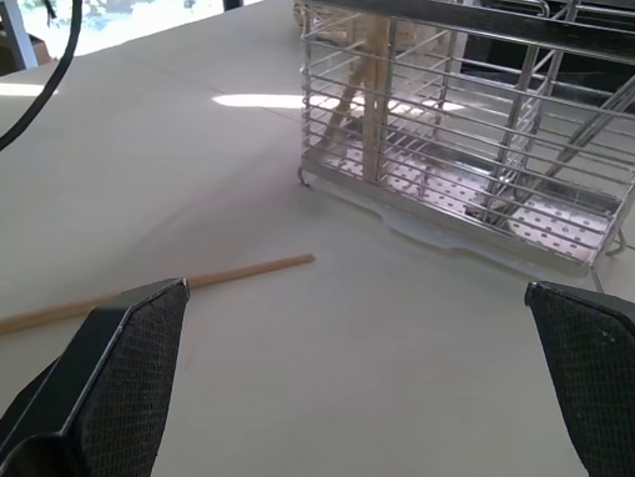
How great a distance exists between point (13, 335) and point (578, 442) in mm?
265

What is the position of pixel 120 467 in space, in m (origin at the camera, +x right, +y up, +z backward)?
(-0.027, -0.031, -0.064)

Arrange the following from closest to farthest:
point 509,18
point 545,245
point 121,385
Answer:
point 121,385 < point 509,18 < point 545,245

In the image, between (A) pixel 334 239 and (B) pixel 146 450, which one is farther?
(A) pixel 334 239

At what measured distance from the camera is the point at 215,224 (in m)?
0.34

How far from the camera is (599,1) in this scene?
0.898 ft

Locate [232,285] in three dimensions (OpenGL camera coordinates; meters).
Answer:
(-0.051, -0.028, -0.291)

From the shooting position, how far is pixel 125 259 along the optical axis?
30.3 cm

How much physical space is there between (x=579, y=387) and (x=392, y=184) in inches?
11.01

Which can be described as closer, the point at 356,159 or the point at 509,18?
the point at 509,18

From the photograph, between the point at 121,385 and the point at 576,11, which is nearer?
the point at 121,385

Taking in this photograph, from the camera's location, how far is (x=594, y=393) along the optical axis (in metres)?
0.08

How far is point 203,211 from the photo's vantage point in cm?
35.1

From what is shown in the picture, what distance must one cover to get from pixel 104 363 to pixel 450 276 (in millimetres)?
269

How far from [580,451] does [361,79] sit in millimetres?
272

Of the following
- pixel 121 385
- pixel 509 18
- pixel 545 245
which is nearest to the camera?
pixel 121 385

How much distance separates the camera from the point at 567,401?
8.9cm

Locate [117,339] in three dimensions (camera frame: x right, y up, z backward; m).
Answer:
(-0.028, -0.014, -0.067)

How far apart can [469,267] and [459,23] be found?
0.474ft

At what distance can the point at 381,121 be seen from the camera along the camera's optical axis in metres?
0.32

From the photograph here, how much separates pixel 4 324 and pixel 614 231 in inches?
13.32

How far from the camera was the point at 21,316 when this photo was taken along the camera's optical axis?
0.841 feet

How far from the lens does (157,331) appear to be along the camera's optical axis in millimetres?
82
